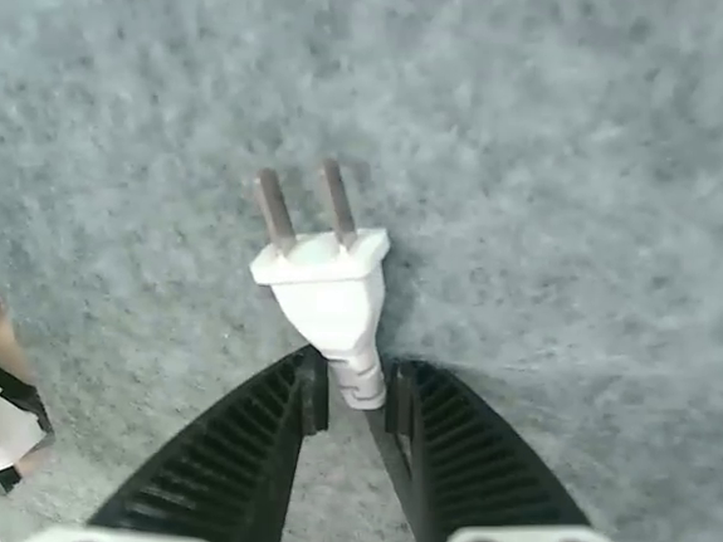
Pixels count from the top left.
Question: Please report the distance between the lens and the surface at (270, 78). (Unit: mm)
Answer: 96 millimetres.

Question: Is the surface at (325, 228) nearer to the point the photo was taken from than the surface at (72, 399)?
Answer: Yes.

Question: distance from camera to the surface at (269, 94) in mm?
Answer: 98 millimetres.

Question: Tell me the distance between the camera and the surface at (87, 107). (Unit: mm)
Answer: 115 millimetres.

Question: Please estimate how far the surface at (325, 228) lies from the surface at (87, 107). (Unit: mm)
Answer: 55 millimetres.

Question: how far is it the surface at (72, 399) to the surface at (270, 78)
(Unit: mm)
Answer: 129 millimetres.

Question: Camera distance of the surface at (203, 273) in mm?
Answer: 126 millimetres.

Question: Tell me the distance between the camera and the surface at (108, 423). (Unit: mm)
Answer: 174 millimetres.

